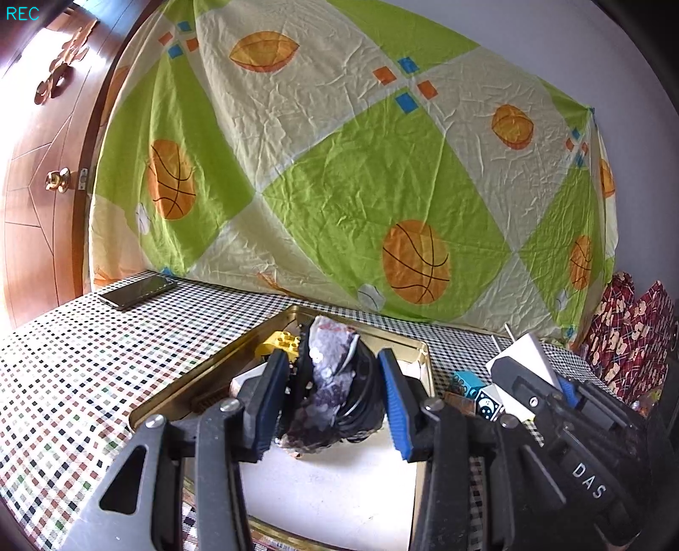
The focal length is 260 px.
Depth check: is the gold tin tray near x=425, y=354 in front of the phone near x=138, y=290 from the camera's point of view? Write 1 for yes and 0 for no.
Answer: 1
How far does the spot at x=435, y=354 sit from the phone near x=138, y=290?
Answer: 53.7 cm
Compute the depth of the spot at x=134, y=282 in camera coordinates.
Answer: 39.8 cm
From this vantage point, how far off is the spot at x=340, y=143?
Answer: 40.8 cm
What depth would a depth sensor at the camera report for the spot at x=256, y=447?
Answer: 6.5 cm
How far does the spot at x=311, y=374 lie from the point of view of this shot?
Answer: 11.1 cm
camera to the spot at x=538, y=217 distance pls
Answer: 45.7 cm
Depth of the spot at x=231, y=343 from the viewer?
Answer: 23.3 cm
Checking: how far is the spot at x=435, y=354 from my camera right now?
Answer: 41.6 cm
